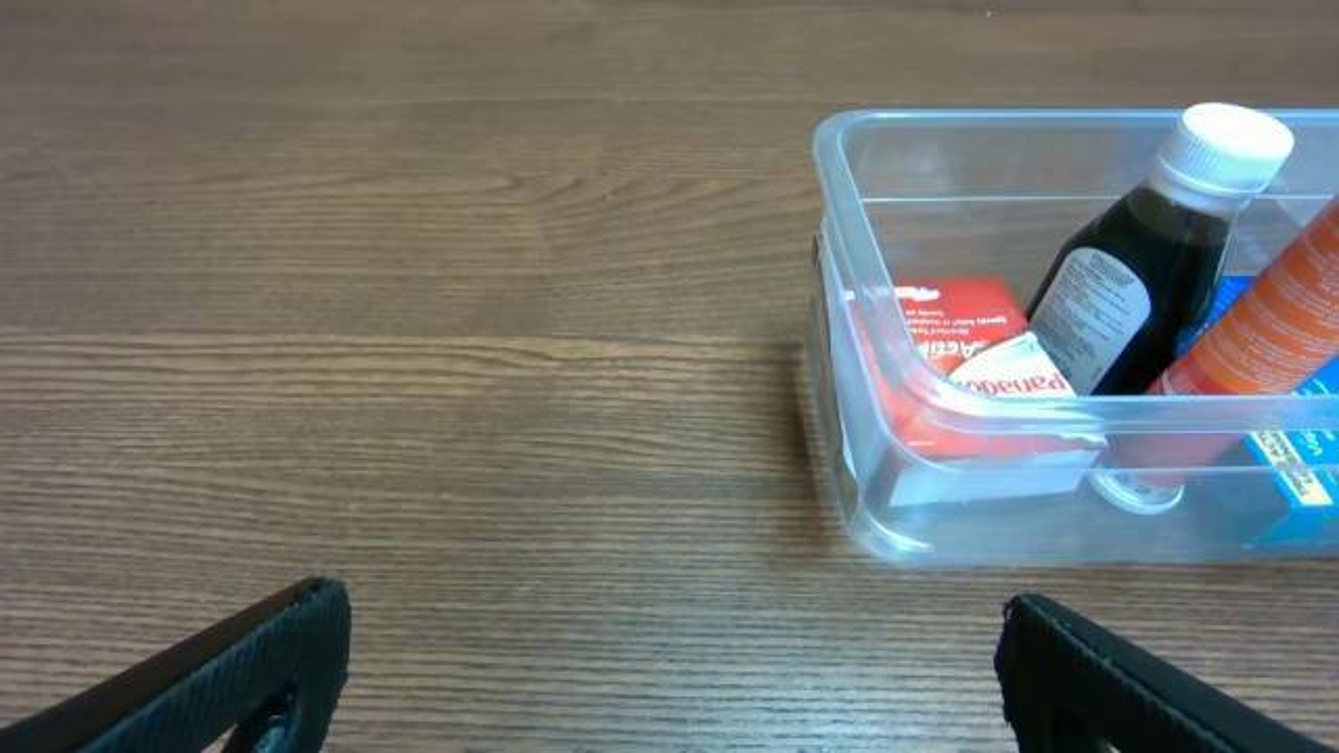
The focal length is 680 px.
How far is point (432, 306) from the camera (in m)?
0.31
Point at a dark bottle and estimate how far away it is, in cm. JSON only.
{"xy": [1132, 279], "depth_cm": 22.7}
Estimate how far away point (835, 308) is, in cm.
21.6
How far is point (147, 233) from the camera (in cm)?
33.5
